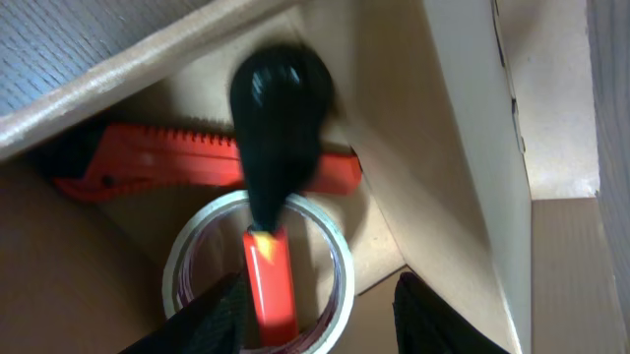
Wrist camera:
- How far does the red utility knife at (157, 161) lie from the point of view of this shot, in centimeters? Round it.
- It's roughly 15 centimetres from the lens.
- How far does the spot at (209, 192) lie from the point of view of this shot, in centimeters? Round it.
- It's roughly 17 centimetres from the lens.
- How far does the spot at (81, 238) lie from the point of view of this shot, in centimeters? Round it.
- It's roughly 14 centimetres from the lens.
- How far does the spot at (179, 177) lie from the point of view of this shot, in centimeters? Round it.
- It's roughly 16 centimetres from the lens.
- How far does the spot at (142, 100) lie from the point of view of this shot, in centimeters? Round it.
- It's roughly 15 centimetres from the lens.
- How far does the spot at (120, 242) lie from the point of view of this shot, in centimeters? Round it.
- It's roughly 16 centimetres from the lens.
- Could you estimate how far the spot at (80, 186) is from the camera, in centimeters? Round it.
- The camera is 14 centimetres from the spot at (80, 186).
